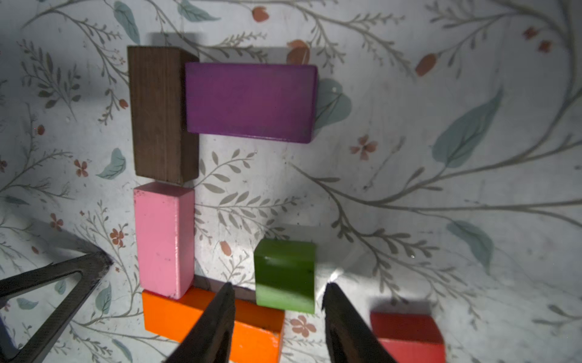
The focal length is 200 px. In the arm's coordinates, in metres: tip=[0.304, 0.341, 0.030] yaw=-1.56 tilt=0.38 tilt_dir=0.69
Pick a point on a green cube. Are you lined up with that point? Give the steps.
Green cube: at (285, 273)
Spot straight below the gripper: (285, 286)
Error right in the image ≈ 0.000 m
Error up in the image ≈ 0.007 m
Image right, in the arm's axes = (cos(yaw), sin(yaw)) = (cos(-1.56), sin(-1.56)) = (0.011, -1.000)
Image up, in the arm's axes = (-sin(yaw), cos(yaw)) = (1.000, 0.011)
Move = error right × image right + error up × image up = 0.000 × (0.011, -1.000) + 0.007 × (1.000, 0.011) = (0.007, 0.000) m
Goal = tip + move = (0.304, 0.341) + (0.007, 0.000) = (0.311, 0.341) m
Distance to move = √(0.007² + 0.000²) = 0.007 m
Lined up (within 0.02 m)? 0.007 < 0.02, so yes
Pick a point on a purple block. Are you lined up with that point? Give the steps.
Purple block: at (250, 102)
Spot straight below the gripper: (285, 286)
Error right in the image ≈ -0.016 m
Error up in the image ≈ 0.081 m
Image right, in the arm's axes = (cos(yaw), sin(yaw)) = (cos(-1.56), sin(-1.56)) = (0.011, -1.000)
Image up, in the arm's axes = (-sin(yaw), cos(yaw)) = (1.000, 0.011)
Move = error right × image right + error up × image up = -0.016 × (0.011, -1.000) + 0.081 × (1.000, 0.011) = (0.081, 0.017) m
Goal = tip + move = (0.304, 0.341) + (0.081, 0.017) = (0.385, 0.358) m
Distance to move = √(0.081² + 0.017²) = 0.083 m
Lined up (within 0.02 m)? 0.083 ≥ 0.02, so no
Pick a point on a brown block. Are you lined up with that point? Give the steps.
Brown block: at (162, 112)
Spot straight below the gripper: (285, 286)
Error right in the image ≈ -0.061 m
Error up in the image ≈ 0.078 m
Image right, in the arm's axes = (cos(yaw), sin(yaw)) = (cos(-1.56), sin(-1.56)) = (0.011, -1.000)
Image up, in the arm's axes = (-sin(yaw), cos(yaw)) = (1.000, 0.011)
Move = error right × image right + error up × image up = -0.061 × (0.011, -1.000) + 0.078 × (1.000, 0.011) = (0.077, 0.062) m
Goal = tip + move = (0.304, 0.341) + (0.077, 0.062) = (0.381, 0.403) m
Distance to move = √(0.077² + 0.062²) = 0.099 m
Lined up (within 0.02 m)? 0.099 ≥ 0.02, so no
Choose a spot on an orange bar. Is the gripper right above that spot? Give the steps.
Orange bar: at (176, 317)
Spot straight below the gripper: (285, 286)
Error right in the image ≈ -0.068 m
Error up in the image ≈ -0.034 m
Image right, in the arm's axes = (cos(yaw), sin(yaw)) = (cos(-1.56), sin(-1.56)) = (0.011, -1.000)
Image up, in the arm's axes = (-sin(yaw), cos(yaw)) = (1.000, 0.011)
Move = error right × image right + error up × image up = -0.068 × (0.011, -1.000) + (-0.034) × (1.000, 0.011) = (-0.035, 0.068) m
Goal = tip + move = (0.304, 0.341) + (-0.035, 0.068) = (0.269, 0.409) m
Distance to move = √((-0.035)² + 0.068²) = 0.076 m
Lined up (within 0.02 m)? 0.076 ≥ 0.02, so no
